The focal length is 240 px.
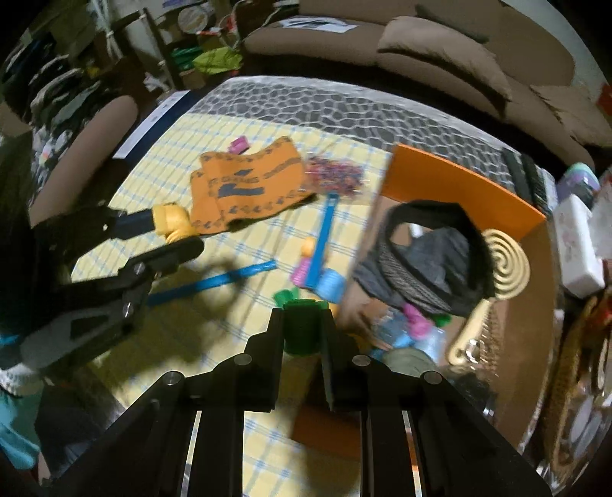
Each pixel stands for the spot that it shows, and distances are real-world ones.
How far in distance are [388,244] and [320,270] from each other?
75mm

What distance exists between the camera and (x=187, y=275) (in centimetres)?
28.2

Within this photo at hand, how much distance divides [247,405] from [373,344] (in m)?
0.174

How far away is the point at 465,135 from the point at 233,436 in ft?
1.845

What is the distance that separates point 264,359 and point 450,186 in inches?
10.80

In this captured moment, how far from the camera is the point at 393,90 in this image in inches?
28.53

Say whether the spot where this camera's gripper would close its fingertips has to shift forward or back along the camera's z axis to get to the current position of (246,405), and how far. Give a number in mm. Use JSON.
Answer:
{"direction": "back", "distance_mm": 66}

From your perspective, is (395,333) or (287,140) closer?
(395,333)

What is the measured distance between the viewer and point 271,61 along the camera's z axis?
809 mm

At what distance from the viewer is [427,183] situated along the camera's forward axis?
248mm

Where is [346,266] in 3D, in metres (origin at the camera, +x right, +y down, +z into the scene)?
(0.054, 0.013, 0.274)

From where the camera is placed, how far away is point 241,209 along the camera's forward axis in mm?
281

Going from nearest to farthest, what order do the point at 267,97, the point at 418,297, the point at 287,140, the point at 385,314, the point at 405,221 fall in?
the point at 418,297
the point at 385,314
the point at 405,221
the point at 287,140
the point at 267,97

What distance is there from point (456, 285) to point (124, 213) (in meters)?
0.328

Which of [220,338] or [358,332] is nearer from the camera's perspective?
[358,332]

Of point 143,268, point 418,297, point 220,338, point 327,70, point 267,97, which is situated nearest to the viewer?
point 143,268

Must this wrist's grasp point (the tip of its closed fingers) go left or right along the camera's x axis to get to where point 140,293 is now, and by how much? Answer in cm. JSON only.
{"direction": "left", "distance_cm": 8.5}

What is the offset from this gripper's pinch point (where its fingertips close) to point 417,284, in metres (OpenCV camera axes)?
(0.105, -0.010, 0.066)

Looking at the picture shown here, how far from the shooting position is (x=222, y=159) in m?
0.305

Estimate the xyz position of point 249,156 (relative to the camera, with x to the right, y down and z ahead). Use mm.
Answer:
(-79, -154, 341)

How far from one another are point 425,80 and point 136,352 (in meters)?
1.100

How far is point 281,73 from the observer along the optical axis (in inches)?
33.92

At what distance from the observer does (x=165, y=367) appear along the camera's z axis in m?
0.237

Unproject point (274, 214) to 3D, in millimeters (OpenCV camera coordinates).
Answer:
(-34, -53, 304)

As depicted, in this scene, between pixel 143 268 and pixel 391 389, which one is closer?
pixel 391 389

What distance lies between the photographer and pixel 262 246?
288mm

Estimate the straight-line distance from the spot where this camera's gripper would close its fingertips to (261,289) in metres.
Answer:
0.148
